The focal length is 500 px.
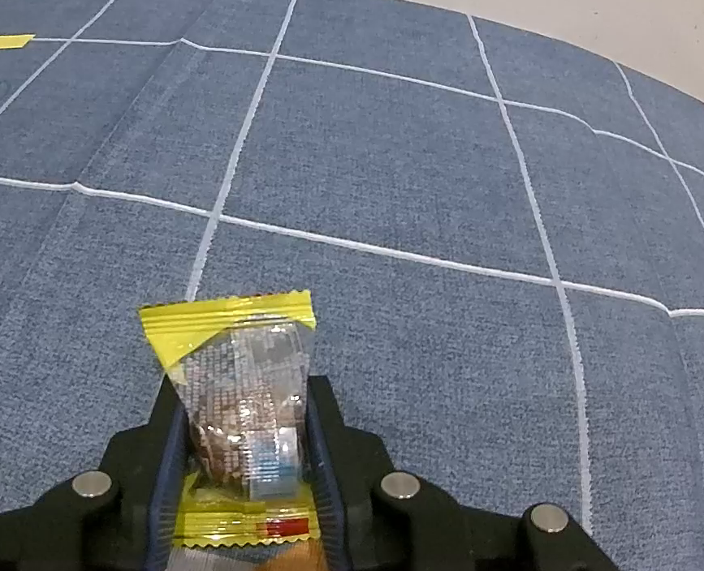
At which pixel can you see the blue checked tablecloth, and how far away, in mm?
[416, 152], 210 mm

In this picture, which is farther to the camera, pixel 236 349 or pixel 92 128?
pixel 92 128

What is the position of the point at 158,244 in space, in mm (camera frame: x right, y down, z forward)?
(-63, -13, 155)

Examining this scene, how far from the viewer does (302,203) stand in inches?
7.01

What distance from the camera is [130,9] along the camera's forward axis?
26.5cm

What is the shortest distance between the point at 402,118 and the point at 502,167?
2.05 inches

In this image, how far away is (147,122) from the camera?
193 millimetres

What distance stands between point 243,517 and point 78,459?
4.6 centimetres

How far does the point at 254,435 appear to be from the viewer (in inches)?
3.98

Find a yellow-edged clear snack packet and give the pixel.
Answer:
(244, 386)

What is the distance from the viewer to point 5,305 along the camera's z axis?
12.8cm

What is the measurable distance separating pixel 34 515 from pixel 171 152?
0.510 feet

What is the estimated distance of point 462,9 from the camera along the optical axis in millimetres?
327

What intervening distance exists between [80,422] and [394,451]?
0.274ft

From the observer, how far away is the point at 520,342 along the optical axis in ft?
0.518

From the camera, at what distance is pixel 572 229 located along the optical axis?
0.651ft

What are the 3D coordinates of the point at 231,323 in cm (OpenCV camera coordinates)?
(-2.8, 0.9, 11.4)

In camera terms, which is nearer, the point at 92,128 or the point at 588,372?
the point at 588,372

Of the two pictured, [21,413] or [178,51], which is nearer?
[21,413]
